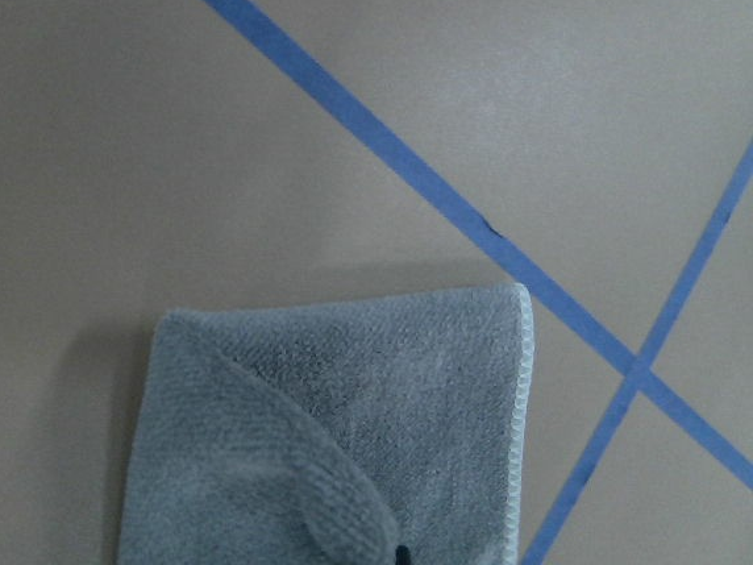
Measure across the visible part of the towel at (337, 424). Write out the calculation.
Physical size ≈ 13.8 cm
Endpoints: (137, 424), (523, 424)
Apparent size = 523 − 137 = 386 px
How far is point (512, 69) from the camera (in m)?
0.26
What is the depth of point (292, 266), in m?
0.22
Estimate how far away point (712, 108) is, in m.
0.30
